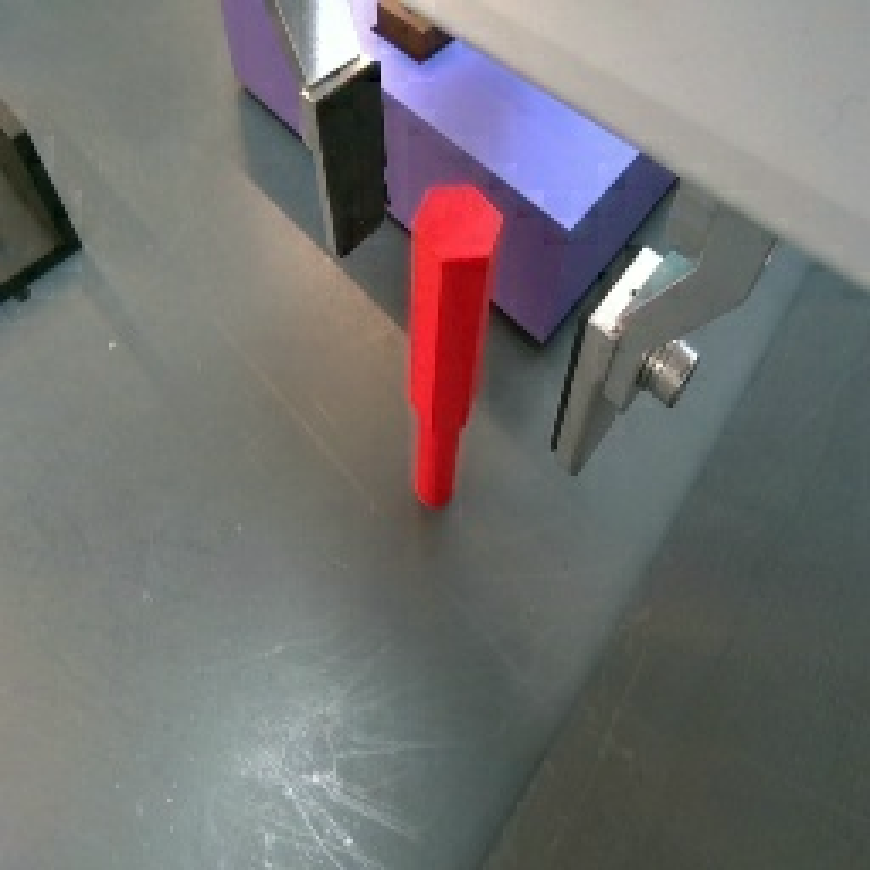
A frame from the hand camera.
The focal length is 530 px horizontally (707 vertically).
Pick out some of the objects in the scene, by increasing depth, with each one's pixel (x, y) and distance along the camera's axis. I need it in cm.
- red hexagonal peg: [453, 232], 12.6 cm
- black plastic part: [351, 117], 15.3 cm
- purple box: [569, 195], 20.5 cm
- brown wooden block: [423, 52], 23.9 cm

